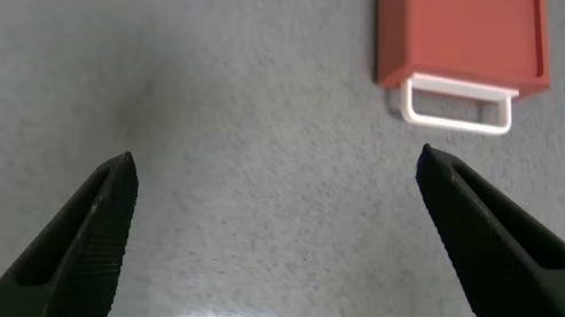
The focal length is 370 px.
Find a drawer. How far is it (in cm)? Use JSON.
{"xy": [462, 29], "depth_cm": 44.4}
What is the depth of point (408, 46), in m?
0.423
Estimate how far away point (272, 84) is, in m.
0.464
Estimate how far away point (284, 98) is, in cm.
46.5
